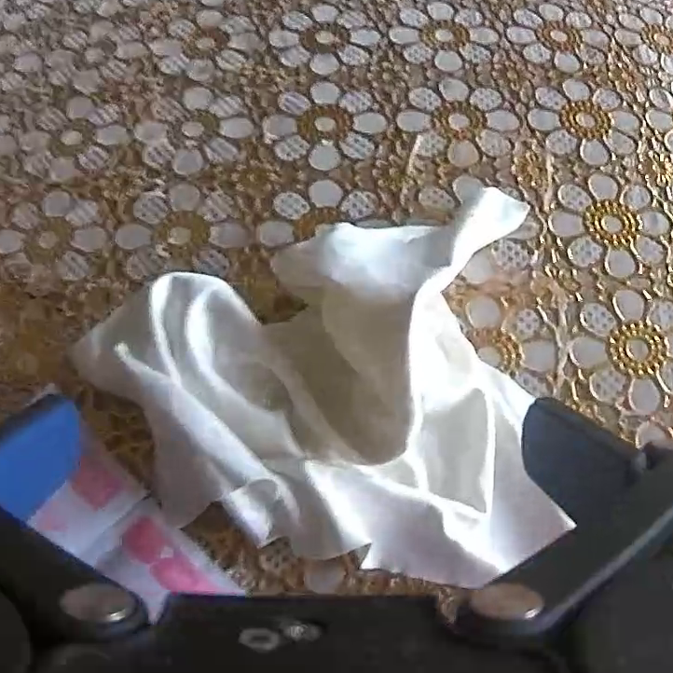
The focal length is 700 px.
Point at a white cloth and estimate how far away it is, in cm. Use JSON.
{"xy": [353, 423], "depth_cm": 16.7}
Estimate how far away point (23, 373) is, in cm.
20.4
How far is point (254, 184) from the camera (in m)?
0.234
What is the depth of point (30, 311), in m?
0.215
